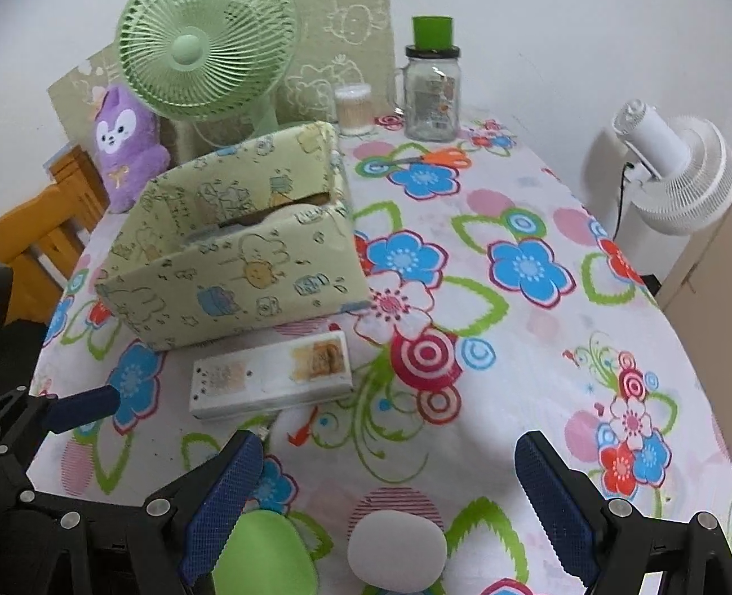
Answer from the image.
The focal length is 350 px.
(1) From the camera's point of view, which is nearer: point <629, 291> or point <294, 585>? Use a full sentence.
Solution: In the depth comparison of point <629, 291> and point <294, 585>, the closer one is point <294, 585>.
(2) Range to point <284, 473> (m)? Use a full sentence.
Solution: Measured from the camera, point <284, 473> is 0.200 m away.
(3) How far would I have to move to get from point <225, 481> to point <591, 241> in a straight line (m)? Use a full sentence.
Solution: The actual distance between point <225, 481> and point <591, 241> is close to 0.371 m.
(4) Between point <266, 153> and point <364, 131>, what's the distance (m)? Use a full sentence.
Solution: The estimated distance from point <364, 131> to point <266, 153> is 0.243 m.
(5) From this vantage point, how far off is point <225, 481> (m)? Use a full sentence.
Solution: Point <225, 481> sits 0.081 m from the camera.
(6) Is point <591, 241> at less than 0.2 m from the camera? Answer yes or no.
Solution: no
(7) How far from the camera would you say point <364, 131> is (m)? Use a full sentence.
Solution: Point <364, 131> lies at roughly 0.496 m from the camera.
